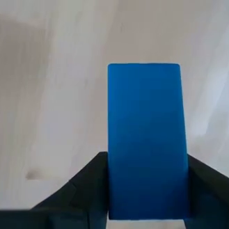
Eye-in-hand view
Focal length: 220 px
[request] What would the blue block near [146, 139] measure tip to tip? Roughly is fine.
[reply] 6cm
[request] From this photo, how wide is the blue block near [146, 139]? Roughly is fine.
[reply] 3cm
